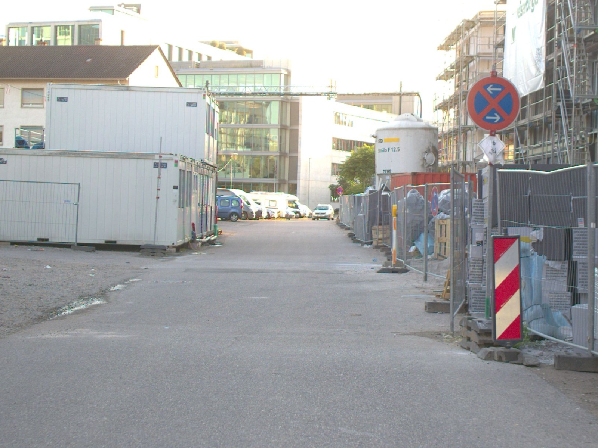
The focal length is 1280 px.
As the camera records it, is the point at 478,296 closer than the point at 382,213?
Yes

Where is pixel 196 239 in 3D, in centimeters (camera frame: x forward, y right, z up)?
(4190, -336, -49)

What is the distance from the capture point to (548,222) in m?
16.3

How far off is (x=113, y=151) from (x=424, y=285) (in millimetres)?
17005

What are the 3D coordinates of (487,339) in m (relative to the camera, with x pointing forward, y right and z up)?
(13.20, 1.94, -1.18)

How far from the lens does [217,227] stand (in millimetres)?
50983

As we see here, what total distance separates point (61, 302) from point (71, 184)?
19702 millimetres

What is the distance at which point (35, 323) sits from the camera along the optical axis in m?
16.6

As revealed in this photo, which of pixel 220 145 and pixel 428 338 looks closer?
pixel 428 338

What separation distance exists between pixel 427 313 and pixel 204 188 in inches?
1040

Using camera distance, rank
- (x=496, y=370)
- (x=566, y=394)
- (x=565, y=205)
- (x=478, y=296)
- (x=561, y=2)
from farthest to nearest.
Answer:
(x=561, y=2) → (x=478, y=296) → (x=565, y=205) → (x=496, y=370) → (x=566, y=394)

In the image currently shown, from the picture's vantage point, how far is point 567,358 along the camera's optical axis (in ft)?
40.1

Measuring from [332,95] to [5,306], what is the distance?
130ft

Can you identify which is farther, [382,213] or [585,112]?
[382,213]

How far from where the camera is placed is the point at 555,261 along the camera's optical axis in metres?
16.2

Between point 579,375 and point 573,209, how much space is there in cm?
447

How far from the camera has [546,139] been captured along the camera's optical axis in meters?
53.3

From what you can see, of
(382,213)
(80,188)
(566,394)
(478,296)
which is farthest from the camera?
(382,213)

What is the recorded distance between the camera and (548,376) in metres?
12.1

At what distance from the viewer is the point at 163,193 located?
38.9 m

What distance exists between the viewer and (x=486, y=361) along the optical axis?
42.8 feet

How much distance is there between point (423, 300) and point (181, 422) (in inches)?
477

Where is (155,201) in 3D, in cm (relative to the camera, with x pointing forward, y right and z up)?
(3892, -435, 68)
